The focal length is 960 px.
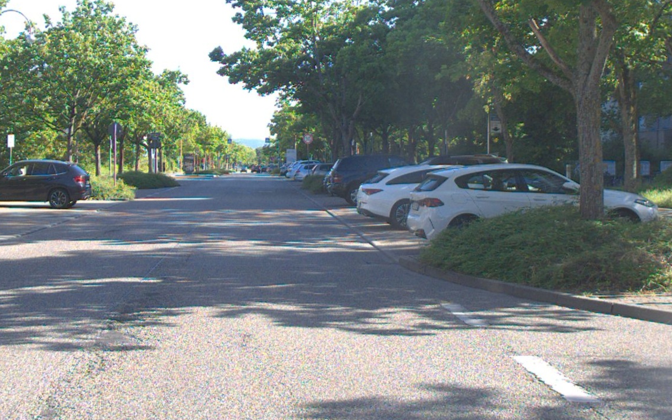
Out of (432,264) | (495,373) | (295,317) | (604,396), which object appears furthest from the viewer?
(432,264)

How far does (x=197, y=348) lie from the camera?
8183 mm

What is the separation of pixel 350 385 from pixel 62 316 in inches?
161

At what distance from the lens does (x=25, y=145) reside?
6081 centimetres

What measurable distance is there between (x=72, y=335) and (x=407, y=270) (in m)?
7.06

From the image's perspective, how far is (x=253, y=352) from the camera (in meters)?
8.00

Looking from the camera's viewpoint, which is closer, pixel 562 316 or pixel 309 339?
pixel 309 339

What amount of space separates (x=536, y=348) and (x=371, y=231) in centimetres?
1366

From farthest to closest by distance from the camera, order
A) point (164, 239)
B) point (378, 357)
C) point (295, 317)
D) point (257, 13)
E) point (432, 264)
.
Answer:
1. point (257, 13)
2. point (164, 239)
3. point (432, 264)
4. point (295, 317)
5. point (378, 357)

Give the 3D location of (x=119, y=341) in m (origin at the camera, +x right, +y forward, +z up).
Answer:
(-1.90, 8.44, -1.10)

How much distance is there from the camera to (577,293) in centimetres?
1155

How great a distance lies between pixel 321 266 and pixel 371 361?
731cm

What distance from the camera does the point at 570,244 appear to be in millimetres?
12559

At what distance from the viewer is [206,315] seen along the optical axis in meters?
9.76

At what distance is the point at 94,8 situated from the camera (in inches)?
2318

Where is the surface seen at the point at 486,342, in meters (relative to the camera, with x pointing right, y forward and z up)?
(1.34, 8.73, -1.13)

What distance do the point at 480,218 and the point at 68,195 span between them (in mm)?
19872

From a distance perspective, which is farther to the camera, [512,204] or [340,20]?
[340,20]

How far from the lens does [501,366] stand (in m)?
7.63

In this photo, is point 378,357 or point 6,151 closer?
point 378,357

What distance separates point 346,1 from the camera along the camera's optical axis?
55.0 m

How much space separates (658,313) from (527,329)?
179 cm

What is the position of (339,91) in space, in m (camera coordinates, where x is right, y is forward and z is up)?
(0.21, 52.40, 6.15)
